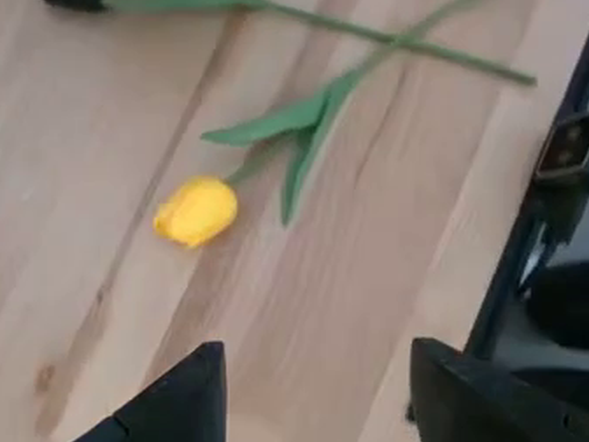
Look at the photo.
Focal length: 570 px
<question>width of the yellow tulip? In cm, please. Digits only.</question>
<answer>4.4</answer>
<question>From the camera, how far is the broad green leaf @ (298, 114)? In cm, please. Digits only.</question>
<answer>36.8</answer>
<question>How far into the scene is the yellow tulip, counting from the camera? In cm, please. Digits only.</question>
<answer>32.4</answer>
